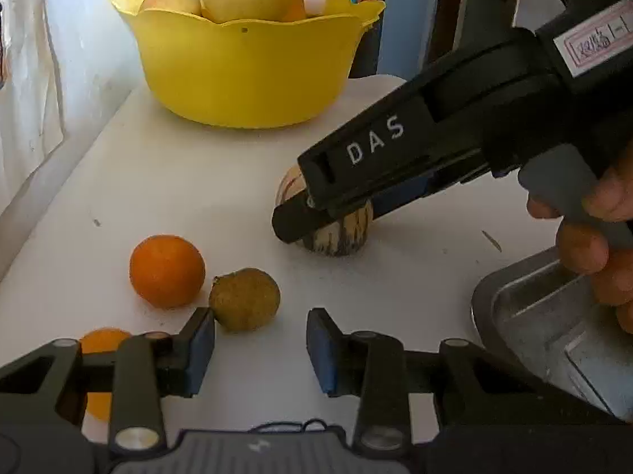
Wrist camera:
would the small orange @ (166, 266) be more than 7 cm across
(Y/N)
N

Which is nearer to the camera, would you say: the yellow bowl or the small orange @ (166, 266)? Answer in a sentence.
Looking at the yellow bowl and the small orange @ (166, 266), the camera sits closer to the small orange.

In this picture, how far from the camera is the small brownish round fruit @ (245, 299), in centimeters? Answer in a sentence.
The small brownish round fruit @ (245, 299) appears at a camera distance of 15.4 cm.

